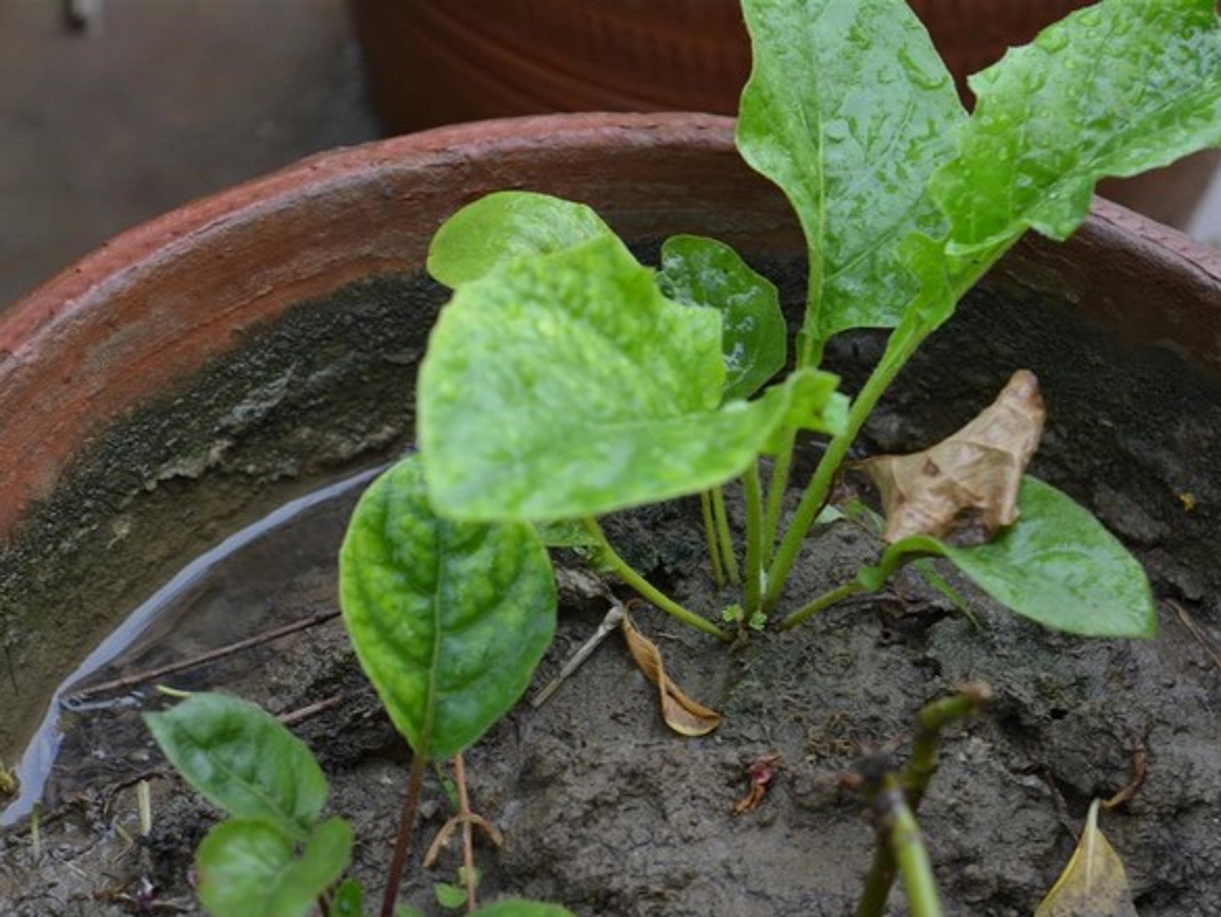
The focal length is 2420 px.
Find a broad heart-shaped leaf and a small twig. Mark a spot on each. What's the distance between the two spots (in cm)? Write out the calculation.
Broad heart-shaped leaf: at (588, 392), depth: about 40.5 cm
Small twig: at (205, 657), depth: about 51.8 cm
Difference across the image: about 10.1 cm
Depth difference = 51.8 - 40.5 = 11.3 cm
Total distance = sqrt(difference across the image^2 + depth difference^2) = sqrt(10.1^2 + 11.3^2) = 15.2 cm
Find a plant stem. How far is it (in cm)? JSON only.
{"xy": [913, 803], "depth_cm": 41.7}
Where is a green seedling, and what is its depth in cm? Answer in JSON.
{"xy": [442, 705], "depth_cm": 44.3}
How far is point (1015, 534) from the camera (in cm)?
45.4
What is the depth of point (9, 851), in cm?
48.6
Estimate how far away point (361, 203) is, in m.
0.522
